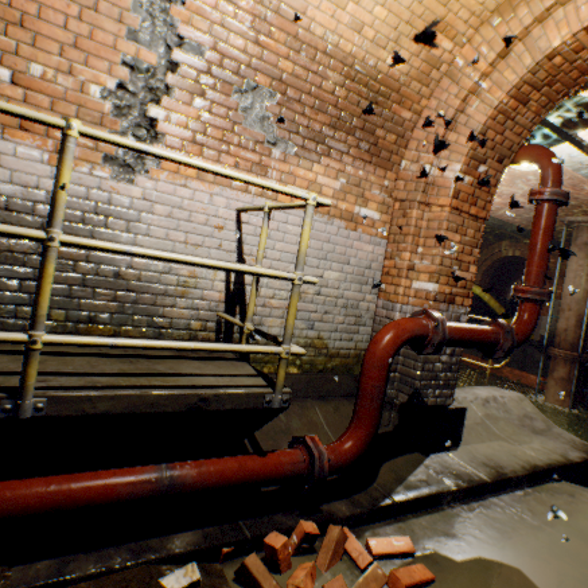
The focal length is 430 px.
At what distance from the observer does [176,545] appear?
2.50 metres

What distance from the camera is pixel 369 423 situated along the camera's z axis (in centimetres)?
321

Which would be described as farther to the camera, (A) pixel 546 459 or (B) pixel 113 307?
(A) pixel 546 459

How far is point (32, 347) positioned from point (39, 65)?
2128mm

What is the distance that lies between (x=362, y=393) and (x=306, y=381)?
1277 millimetres

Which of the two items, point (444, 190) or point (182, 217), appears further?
point (444, 190)

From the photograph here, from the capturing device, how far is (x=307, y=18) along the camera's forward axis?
356cm

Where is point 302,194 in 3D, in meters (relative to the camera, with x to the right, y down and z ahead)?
(0.06, -0.61, 2.60)

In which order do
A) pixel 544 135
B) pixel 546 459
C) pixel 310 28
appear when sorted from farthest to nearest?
1. pixel 544 135
2. pixel 546 459
3. pixel 310 28

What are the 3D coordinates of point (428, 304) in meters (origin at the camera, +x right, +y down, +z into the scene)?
(1.41, 0.11, 4.42)

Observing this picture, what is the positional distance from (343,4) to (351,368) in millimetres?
3565

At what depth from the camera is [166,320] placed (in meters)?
3.73

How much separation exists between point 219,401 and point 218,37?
2.82 meters

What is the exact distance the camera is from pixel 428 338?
341cm

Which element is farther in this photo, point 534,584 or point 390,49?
point 390,49

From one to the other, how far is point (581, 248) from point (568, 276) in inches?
38.0

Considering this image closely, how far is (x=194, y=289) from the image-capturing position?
3814 millimetres

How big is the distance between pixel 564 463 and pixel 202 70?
18.0ft

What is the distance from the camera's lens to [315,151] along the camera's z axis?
4163 millimetres

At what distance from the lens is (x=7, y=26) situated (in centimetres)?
285

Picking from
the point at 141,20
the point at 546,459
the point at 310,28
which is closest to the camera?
the point at 141,20

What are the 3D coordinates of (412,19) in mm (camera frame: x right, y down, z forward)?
(1095, -2527, 3800)

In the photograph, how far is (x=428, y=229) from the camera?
452 cm
